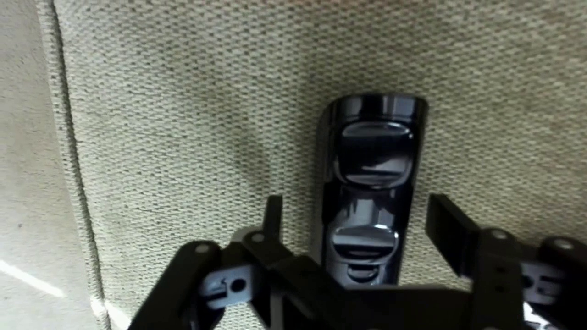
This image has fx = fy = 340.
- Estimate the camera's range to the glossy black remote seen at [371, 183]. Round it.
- 14 centimeters from the camera.
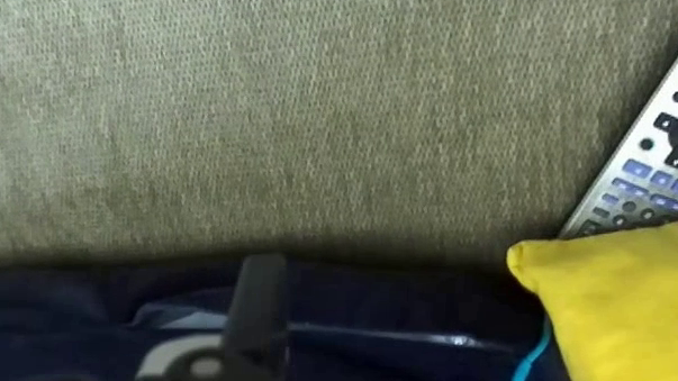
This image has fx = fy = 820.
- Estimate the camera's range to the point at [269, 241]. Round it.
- 47 centimeters from the camera.
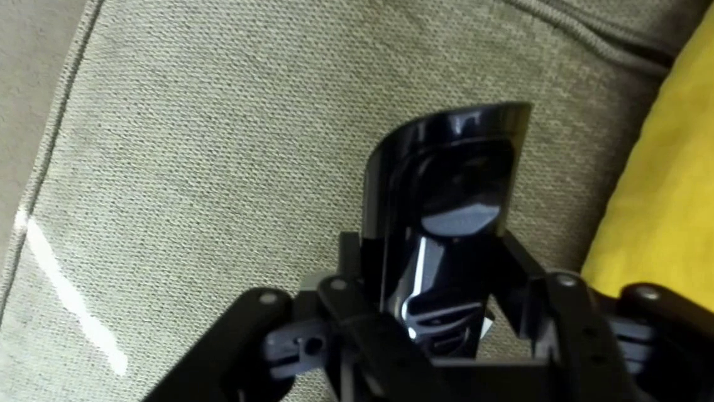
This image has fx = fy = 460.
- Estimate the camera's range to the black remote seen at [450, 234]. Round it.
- 14 centimeters from the camera.
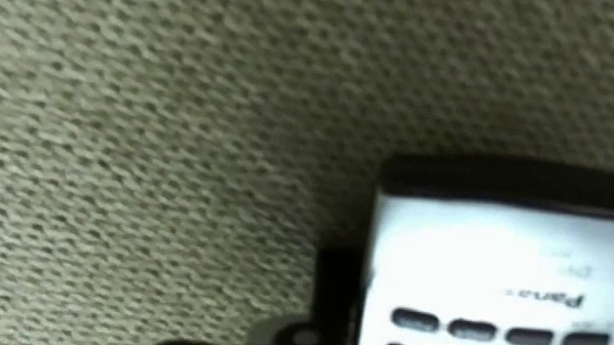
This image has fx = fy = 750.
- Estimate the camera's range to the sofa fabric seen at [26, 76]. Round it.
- 14 centimeters from the camera.
